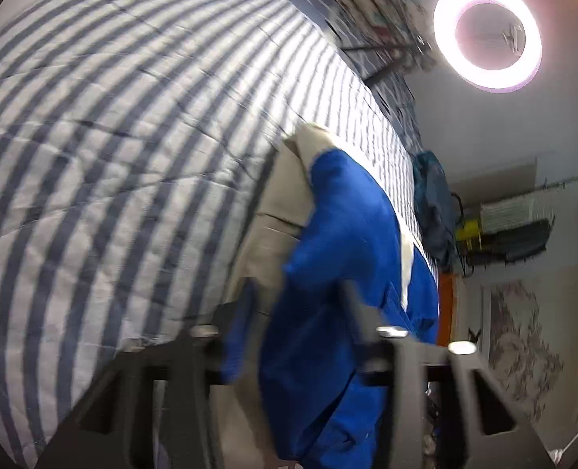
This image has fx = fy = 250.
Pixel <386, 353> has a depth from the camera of 0.069 m.
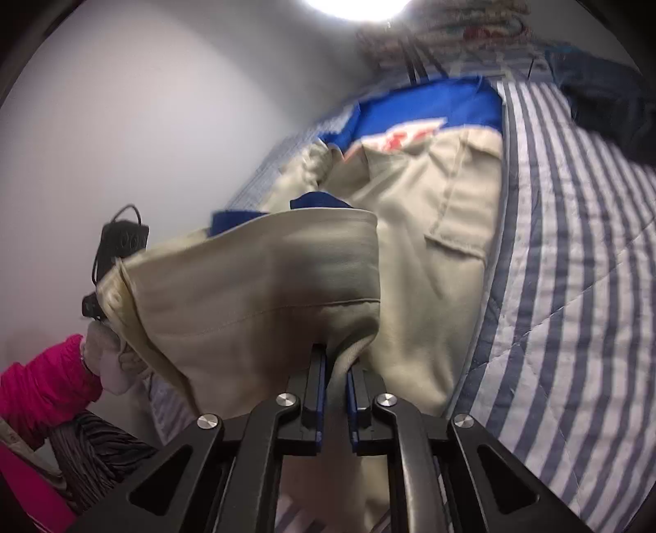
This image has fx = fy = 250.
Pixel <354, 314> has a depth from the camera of 0.107 m.
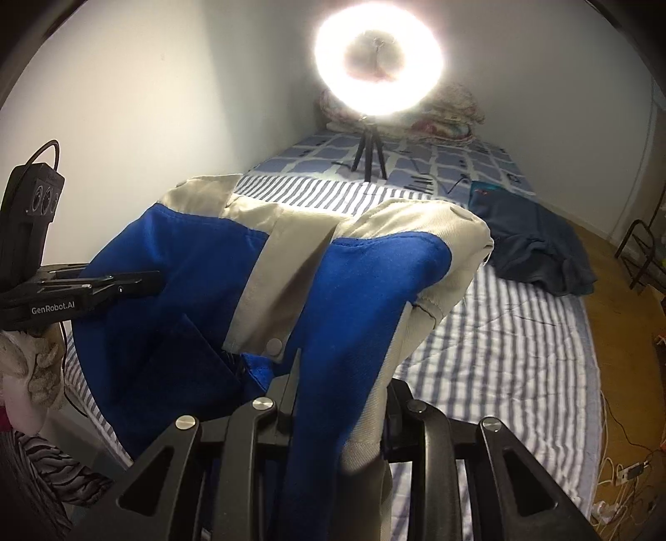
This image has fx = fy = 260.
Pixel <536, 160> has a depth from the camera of 1.174 m.
